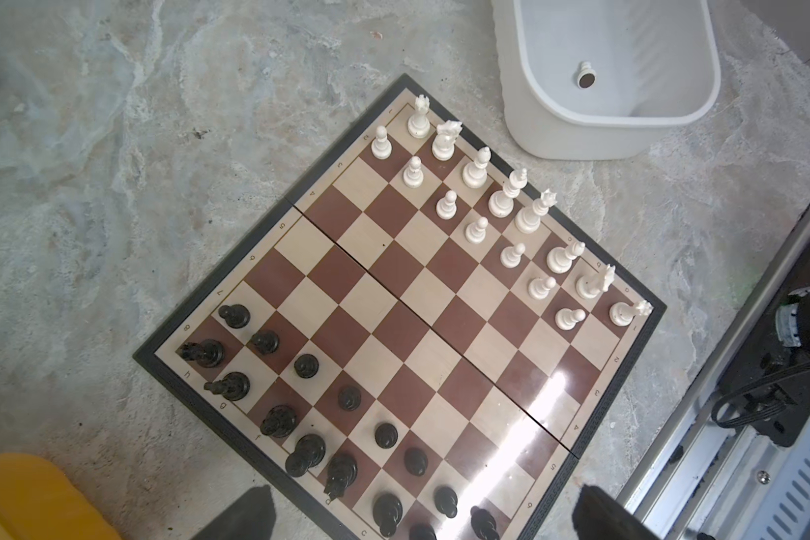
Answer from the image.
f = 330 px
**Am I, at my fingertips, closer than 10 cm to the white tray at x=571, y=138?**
no

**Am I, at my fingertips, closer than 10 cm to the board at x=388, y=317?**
no

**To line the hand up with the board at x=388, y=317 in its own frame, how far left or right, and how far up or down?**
left: 2.4 cm, down: 2.5 cm

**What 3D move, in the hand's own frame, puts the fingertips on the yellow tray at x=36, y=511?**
left: 20.8 cm, down: 8.0 cm, forward: 5.5 cm

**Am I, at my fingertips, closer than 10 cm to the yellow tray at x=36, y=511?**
no

